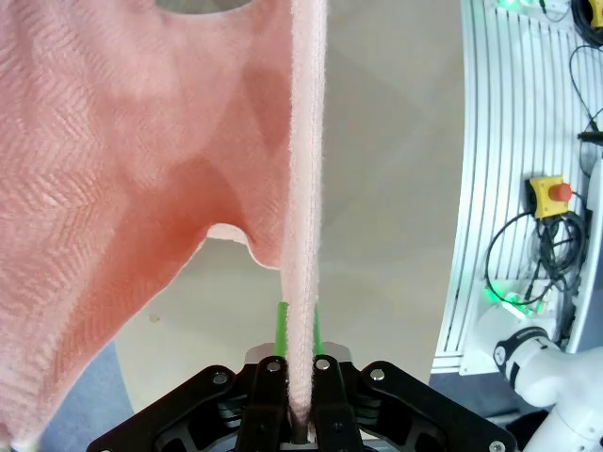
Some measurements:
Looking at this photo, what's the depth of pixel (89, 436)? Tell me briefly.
About 1.789 m.
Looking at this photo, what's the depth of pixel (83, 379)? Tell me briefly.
About 1.664 m.
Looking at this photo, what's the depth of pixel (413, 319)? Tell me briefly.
About 0.533 m.
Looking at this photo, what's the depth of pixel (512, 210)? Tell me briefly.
About 0.625 m.
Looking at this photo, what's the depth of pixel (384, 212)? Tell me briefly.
About 0.497 m.
